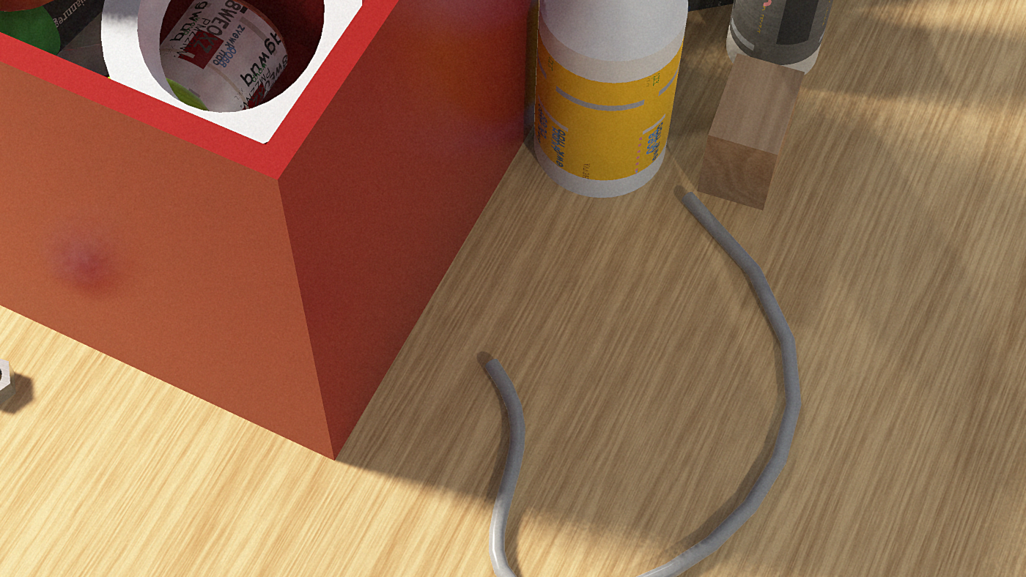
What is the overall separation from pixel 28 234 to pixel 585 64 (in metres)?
0.240

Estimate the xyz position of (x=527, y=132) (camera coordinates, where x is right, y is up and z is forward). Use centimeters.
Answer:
(0.7, 7.6, 79.7)

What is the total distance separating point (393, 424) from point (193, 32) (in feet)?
0.674

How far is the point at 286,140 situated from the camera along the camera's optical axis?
53.0cm

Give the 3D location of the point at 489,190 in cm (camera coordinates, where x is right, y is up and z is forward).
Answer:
(-1.1, 4.6, 77.6)

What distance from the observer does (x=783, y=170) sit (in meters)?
0.792

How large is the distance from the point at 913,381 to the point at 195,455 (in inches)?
12.59

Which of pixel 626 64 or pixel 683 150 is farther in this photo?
pixel 683 150

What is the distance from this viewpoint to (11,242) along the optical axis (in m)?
0.677

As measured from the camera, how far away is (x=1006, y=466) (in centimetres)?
71.6

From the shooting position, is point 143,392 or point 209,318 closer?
point 209,318

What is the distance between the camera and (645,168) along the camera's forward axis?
773 mm

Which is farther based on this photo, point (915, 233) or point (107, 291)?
point (915, 233)

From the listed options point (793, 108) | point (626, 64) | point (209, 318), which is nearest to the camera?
point (209, 318)

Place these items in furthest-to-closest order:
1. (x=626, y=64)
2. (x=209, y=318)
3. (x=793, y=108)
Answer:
(x=793, y=108), (x=626, y=64), (x=209, y=318)

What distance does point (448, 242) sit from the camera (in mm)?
744

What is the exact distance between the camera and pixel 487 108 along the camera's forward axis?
0.715m

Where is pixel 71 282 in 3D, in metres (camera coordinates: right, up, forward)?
(-0.184, 0.003, 0.683)

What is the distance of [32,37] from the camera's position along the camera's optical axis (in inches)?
29.11

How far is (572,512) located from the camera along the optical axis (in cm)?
70.3

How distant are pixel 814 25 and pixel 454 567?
0.310m

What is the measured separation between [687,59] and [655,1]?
0.466 ft

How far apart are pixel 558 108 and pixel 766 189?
10.8cm
